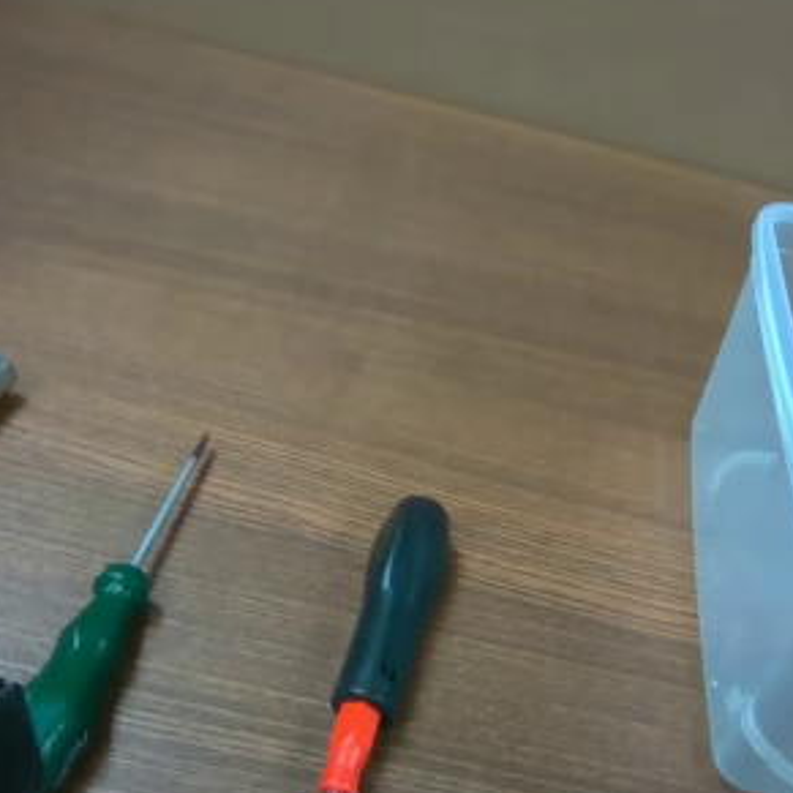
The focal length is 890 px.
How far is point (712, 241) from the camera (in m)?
0.50
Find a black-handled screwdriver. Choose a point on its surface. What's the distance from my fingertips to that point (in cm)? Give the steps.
Where the fingertips would meet: at (450, 724), depth ≈ 9.5 cm
Black-handled screwdriver: at (412, 546), depth ≈ 26.9 cm
Ahead = object depth − fingertip depth = 26.9 − 9.5 = 17.4 cm
Right of the fingertips ≈ -1.3 cm
Down from the fingertips ≈ 0.7 cm
Distance = √(ahead² + right² + down²) = √(17.4² + (-1.3)² + 0.7²) = 17.5 cm
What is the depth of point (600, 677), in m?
0.27
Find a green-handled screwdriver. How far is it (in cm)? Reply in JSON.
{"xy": [72, 682], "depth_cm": 22.1}
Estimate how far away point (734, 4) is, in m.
0.52
